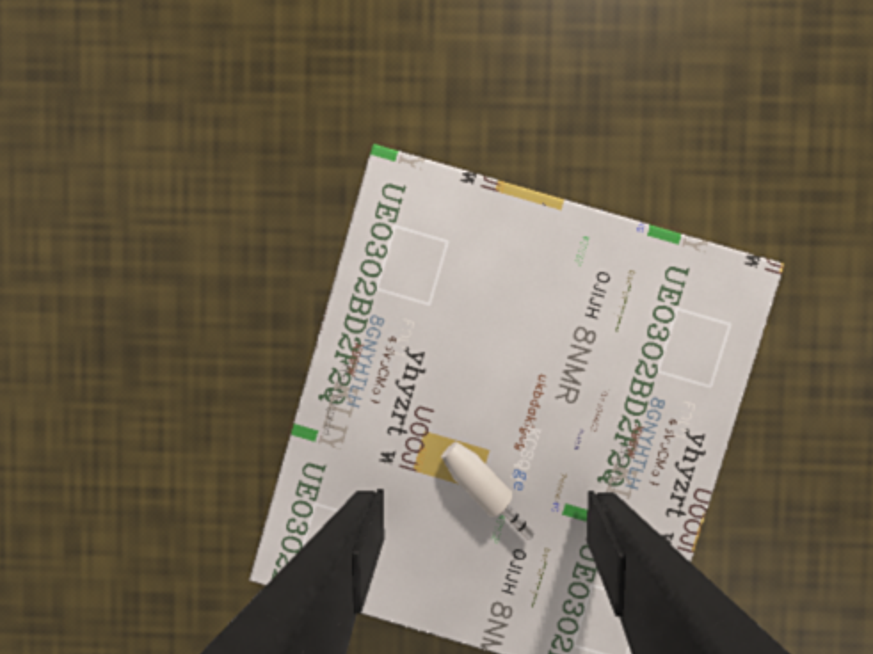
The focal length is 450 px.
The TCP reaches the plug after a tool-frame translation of 0 millimetres to the left, 11 millimetres up and 3 millimetres back.
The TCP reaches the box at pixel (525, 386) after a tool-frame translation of 13 millimetres to the right, 38 millimetres up and 9 millimetres forward.
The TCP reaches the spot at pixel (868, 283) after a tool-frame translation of 147 millimetres to the right, 69 millimetres up and 43 millimetres forward.
